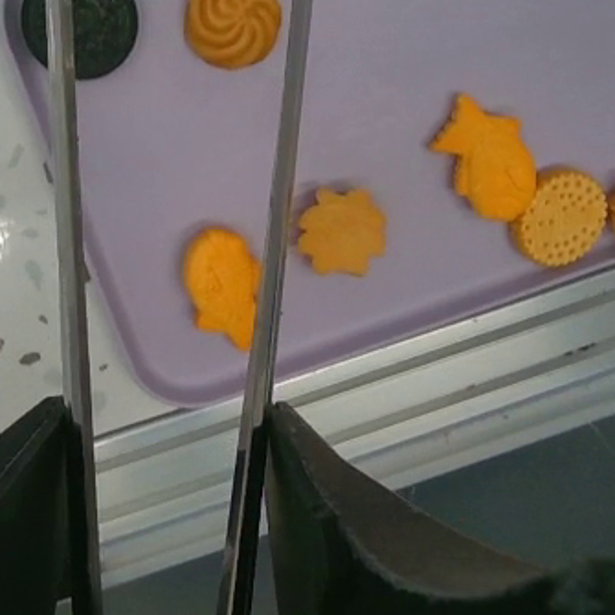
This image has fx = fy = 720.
Query: From the middle of the image, which direction, right or left, should a sideways sweep go so that it reaches the border having never met the black round?
Result: right
Query: Which way would you flick the swirl, right or left from the camera's view, to widen its gap to the black round?
Result: right
